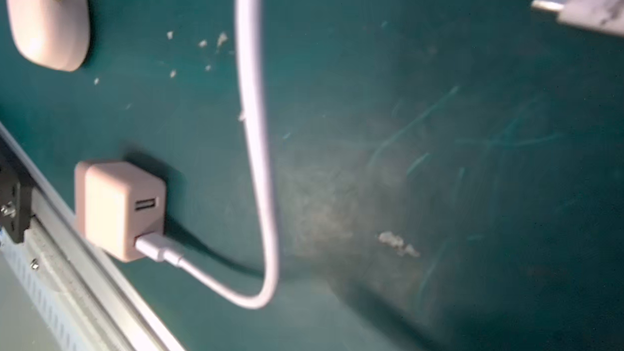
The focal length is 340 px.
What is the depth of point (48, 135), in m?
0.255
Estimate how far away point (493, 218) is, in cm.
9.9
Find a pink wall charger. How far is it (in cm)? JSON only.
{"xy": [119, 208], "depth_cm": 16.9}
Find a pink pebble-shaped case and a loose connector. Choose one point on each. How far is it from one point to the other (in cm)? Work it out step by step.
Pink pebble-shaped case: pixel (46, 5), depth ≈ 17.7 cm
Loose connector: pixel (609, 2), depth ≈ 7.8 cm
Gap across the image ≈ 20.8 cm
Depth gap = 17.7 − 7.8 = 9.9 cm
Total distance = √(gap across the image² + depth gap²) = √(20.8² + 9.9²) = 23.0 cm
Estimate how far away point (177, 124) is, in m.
0.171
